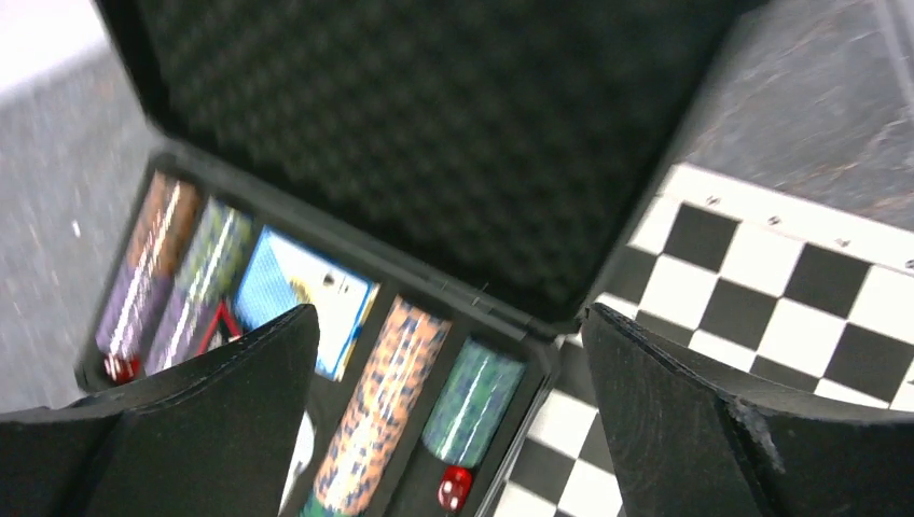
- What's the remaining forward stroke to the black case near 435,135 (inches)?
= 4.8
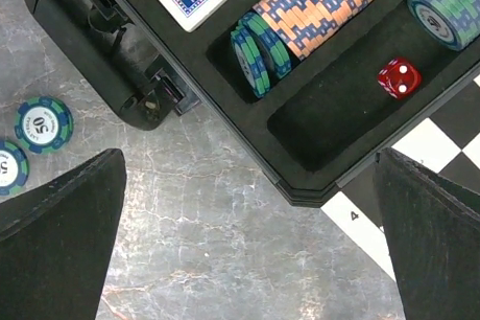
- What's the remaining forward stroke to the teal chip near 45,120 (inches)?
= 4.3
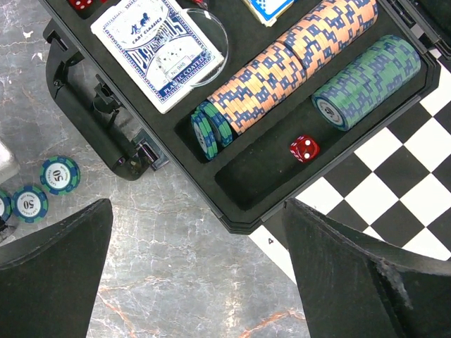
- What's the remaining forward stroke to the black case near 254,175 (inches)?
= 3.4
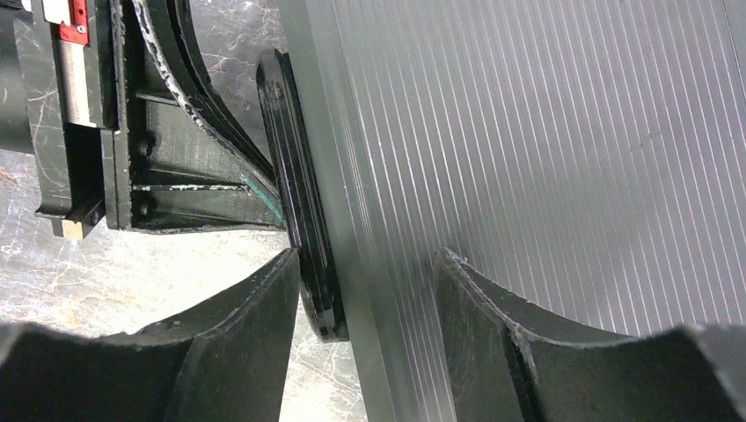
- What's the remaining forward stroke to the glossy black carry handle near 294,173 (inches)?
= 1.1
